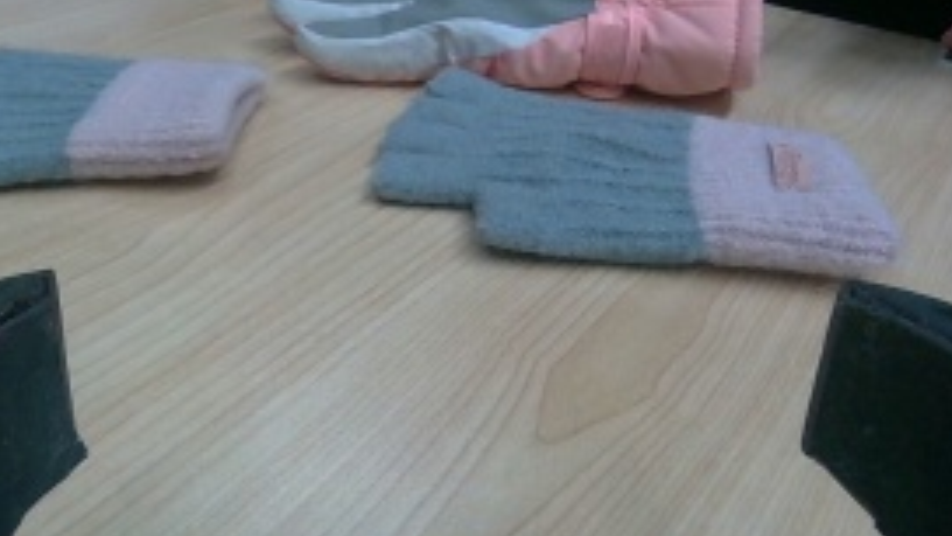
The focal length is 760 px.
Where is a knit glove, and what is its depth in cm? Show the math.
Position in the image: (596, 180)
Edges: (385, 143), (899, 234)
Apparent size = √((899 − 385)² + (234 − 143)²) = 522 px
Physical size ≈ 15.4 cm
Distance from the camera = focal length × physical size ÷ apparent size = 760 × 15.4 ÷ 522 = 22.4 cm
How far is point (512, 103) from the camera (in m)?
0.286
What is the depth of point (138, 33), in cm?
36.9
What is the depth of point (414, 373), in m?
0.185
